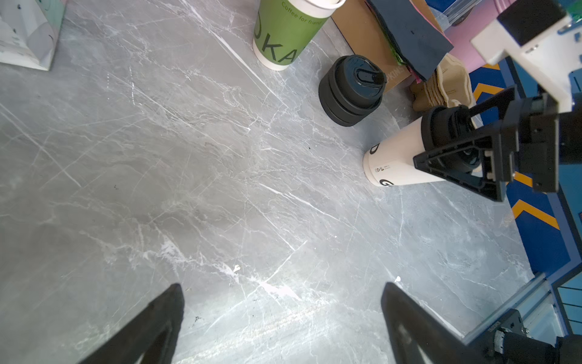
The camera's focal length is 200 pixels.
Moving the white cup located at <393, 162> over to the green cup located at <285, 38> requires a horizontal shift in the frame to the left.
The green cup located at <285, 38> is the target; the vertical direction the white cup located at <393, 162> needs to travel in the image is up.
